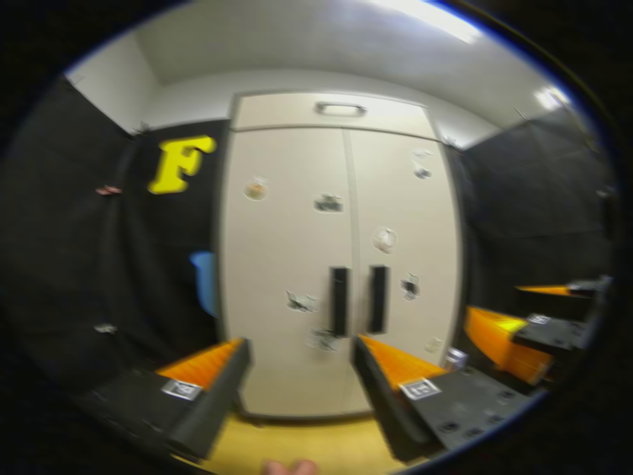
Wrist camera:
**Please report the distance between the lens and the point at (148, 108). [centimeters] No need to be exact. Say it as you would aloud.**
seventy-six centimetres

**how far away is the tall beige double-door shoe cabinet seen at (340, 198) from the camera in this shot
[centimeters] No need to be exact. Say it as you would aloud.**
forty-one centimetres

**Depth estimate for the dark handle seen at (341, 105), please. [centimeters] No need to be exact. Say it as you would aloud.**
forty-four centimetres

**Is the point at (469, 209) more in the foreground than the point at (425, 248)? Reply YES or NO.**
NO

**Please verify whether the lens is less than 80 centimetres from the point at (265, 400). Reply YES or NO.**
YES

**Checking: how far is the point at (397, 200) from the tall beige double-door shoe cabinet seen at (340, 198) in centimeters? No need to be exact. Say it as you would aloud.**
twelve centimetres

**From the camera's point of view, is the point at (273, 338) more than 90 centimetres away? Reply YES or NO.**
NO

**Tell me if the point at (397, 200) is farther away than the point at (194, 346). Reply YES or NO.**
NO

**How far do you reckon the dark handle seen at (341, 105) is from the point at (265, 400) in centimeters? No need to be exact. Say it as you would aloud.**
eighty-five centimetres

